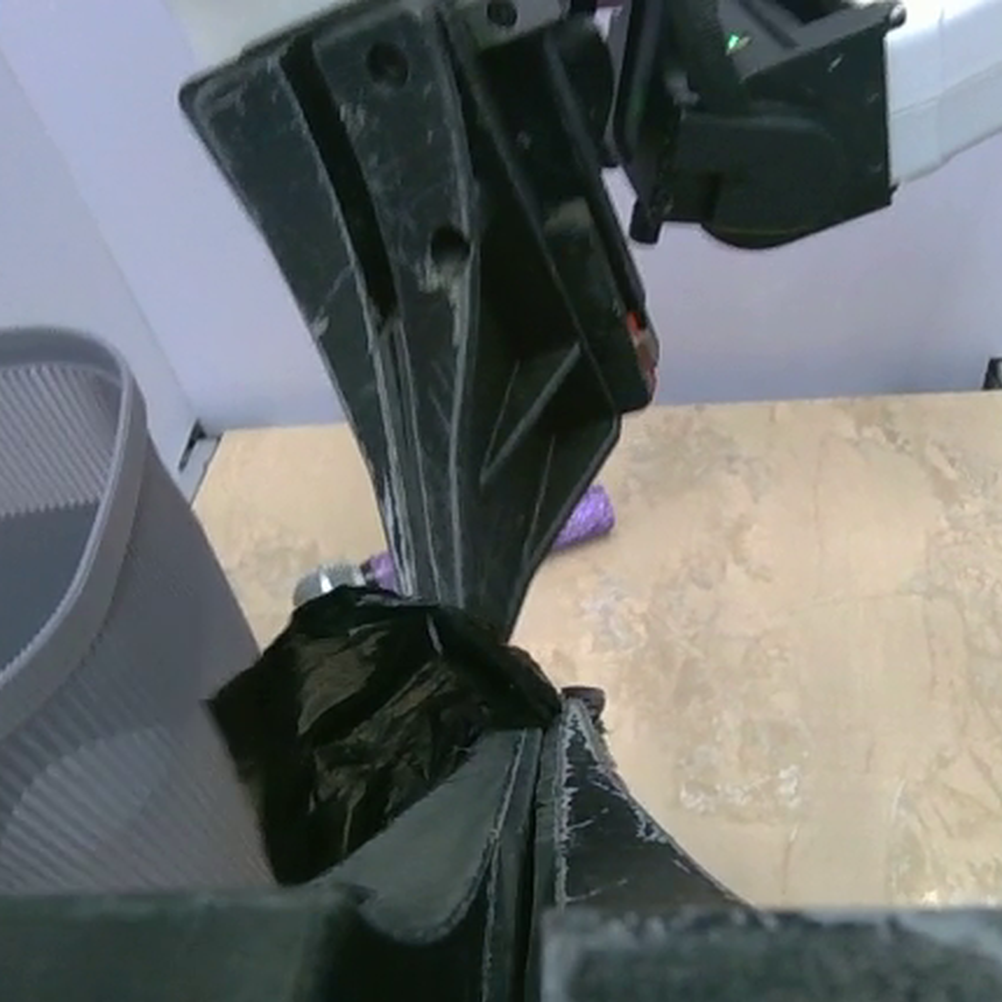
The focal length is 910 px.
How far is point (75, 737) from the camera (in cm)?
32.0
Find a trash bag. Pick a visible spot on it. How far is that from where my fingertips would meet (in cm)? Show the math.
Where the fingertips would meet: pixel (544, 717), depth: about 14.8 cm
Trash bag: pixel (364, 704), depth: about 15.4 cm
Forward = object depth - fingertip depth = 15.4 - 14.8 = 0.6 cm
Right of the fingertips: about -3.1 cm
Down from the fingertips: about -0.1 cm
Total distance = sqrt(forward^2 + right^2 + down^2) = sqrt(0.6^2 + (-3.1)^2 + (-0.1)^2) = 3.2 cm
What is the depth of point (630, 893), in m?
0.07
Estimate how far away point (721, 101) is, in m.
0.25
